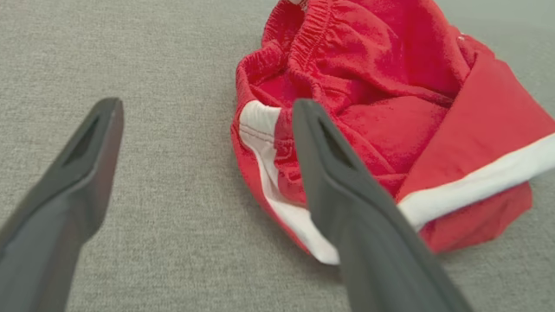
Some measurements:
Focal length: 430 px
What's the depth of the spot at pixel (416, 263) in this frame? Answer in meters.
It's 0.072 m away.

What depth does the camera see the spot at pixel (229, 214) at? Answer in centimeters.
The spot at pixel (229, 214) sits about 22.0 cm away.

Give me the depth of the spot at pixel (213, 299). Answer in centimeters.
19.2 cm, roughly.

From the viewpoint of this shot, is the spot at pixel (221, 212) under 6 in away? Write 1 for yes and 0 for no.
0

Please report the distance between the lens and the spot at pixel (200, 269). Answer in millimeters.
The camera is 198 mm from the spot at pixel (200, 269).

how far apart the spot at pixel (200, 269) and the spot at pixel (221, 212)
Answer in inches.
I'd say 1.3 in.

